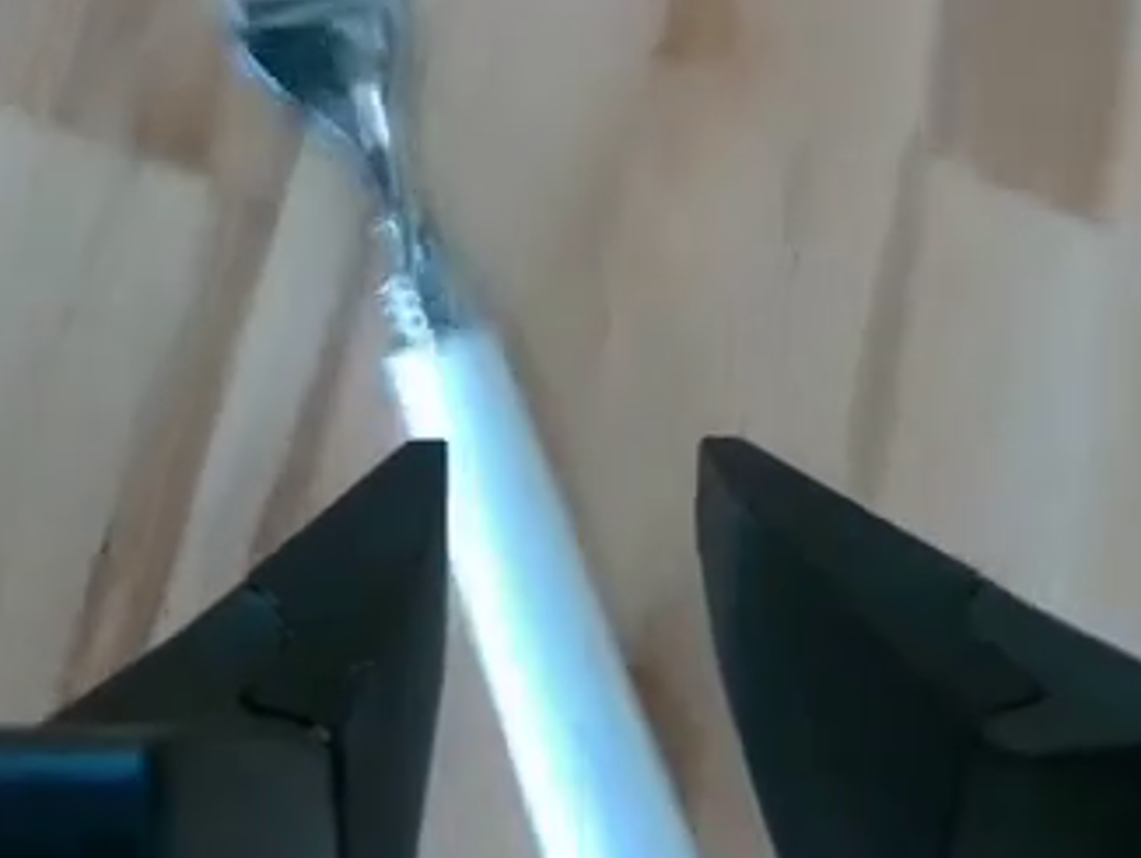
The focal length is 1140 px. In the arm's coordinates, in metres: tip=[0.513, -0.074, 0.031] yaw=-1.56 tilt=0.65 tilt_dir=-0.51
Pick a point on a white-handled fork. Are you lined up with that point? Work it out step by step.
White-handled fork: at (481, 492)
Spot straight below the gripper: (473, 503)
Error right in the image ≈ 0.001 m
Error up in the image ≈ 0.001 m
Image right, in the arm's axes = (cos(yaw), sin(yaw)) = (cos(-1.56), sin(-1.56)) = (0.011, -1.000)
Image up, in the arm's axes = (-sin(yaw), cos(yaw)) = (1.000, 0.011)
Move = error right × image right + error up × image up = 0.001 × (0.011, -1.000) + 0.001 × (1.000, 0.011) = (0.001, -0.001) m
Target = tip + move = (0.513, -0.074) + (0.001, -0.001) = (0.514, -0.075) m
Length of the move = √(0.001² + (-0.001)²) = 0.001 m
Lined up (within 0.02 m)? 0.001 < 0.02, so yes
